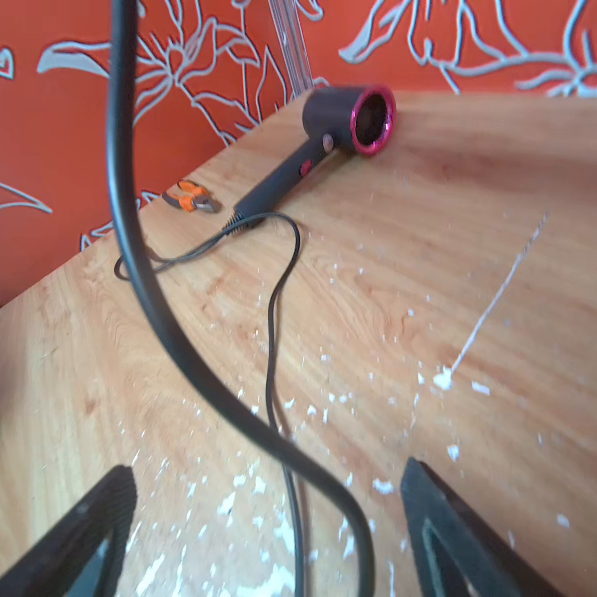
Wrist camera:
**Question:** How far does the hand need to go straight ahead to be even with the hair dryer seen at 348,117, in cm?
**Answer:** The hair dryer seen at 348,117: 39.1 centimeters.

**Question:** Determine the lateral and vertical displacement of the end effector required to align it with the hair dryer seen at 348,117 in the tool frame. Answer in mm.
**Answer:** You'd move 91 millimeters right and 83 millimeters up.

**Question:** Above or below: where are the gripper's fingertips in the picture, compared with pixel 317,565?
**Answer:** The gripper's fingertips appear above pixel 317,565 in the picture.

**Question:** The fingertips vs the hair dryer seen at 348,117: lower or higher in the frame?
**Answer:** The fingertips are lower in the frame.

